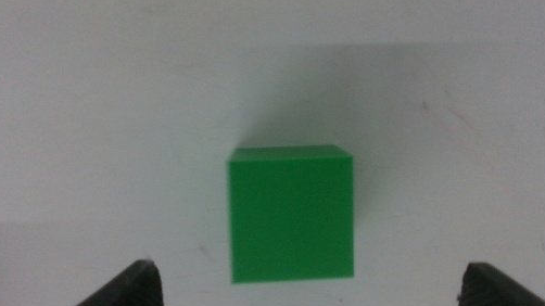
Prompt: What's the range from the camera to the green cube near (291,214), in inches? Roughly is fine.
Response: About 8 inches

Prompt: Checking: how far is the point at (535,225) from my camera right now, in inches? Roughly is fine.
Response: About 10 inches

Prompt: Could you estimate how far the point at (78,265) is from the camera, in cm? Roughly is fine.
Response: About 24 centimeters

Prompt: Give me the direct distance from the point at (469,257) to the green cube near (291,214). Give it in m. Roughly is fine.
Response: About 0.11 meters

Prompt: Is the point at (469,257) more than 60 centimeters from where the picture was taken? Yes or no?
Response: No

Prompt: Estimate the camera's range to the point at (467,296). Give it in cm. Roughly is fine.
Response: About 11 centimeters

